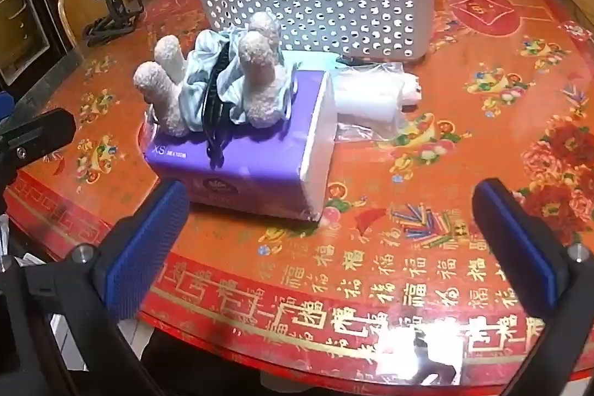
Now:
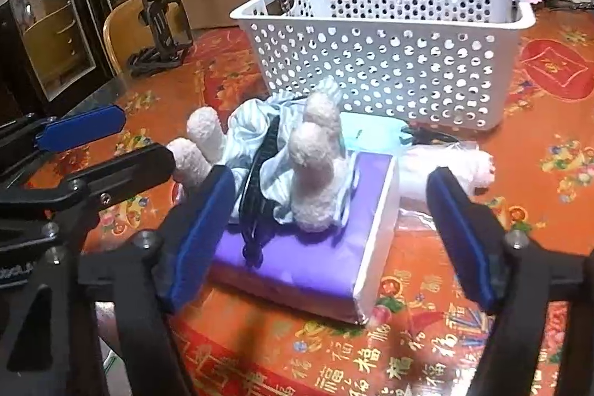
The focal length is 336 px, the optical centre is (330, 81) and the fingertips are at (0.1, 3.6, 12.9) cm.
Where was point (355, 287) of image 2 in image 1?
[300, 170]
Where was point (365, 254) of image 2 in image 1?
[307, 145]
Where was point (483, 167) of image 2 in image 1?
[409, 86]
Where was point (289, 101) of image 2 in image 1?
[237, 30]
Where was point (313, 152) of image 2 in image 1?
[257, 51]
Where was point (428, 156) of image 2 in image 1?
[360, 75]
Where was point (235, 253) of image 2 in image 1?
[200, 158]
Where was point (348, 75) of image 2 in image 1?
[287, 17]
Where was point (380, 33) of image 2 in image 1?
out of view
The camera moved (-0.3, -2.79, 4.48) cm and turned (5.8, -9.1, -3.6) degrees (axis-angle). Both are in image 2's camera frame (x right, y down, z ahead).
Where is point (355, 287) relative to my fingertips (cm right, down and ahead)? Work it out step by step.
Match in image 1: (300, 170)
Lens distortion: too large to triangulate
Depth ≈ 13.8 cm
Right of the camera ≈ 1.2 cm
Down from the camera ≈ 9.8 cm
Offset = (right, down, depth) − fingertips = (1.2, 9.8, 13.8) − (0.1, 3.6, 12.9) = (1.1, 6.2, 0.9) cm
Between the fingers? no
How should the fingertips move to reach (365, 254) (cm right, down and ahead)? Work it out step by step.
Match in image 1: (307, 145)
Lens distortion: too large to triangulate
Depth ≈ 15.2 cm
Right of the camera ≈ 1.8 cm
Down from the camera ≈ 8.7 cm
Offset = (right, down, depth) − fingertips = (1.8, 8.7, 15.2) − (0.1, 3.6, 12.9) = (1.7, 5.1, 2.3) cm
Between the fingers? no
